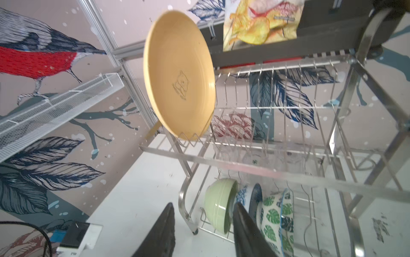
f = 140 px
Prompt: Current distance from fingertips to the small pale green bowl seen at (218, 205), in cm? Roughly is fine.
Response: 24 centimetres

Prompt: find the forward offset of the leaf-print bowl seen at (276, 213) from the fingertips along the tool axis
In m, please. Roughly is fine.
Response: 0.10 metres

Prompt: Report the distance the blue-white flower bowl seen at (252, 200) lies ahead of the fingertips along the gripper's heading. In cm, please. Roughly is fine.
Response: 13 centimetres

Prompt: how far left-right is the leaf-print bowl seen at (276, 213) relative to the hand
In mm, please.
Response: right by 133 millimetres

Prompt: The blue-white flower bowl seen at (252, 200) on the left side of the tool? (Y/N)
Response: N

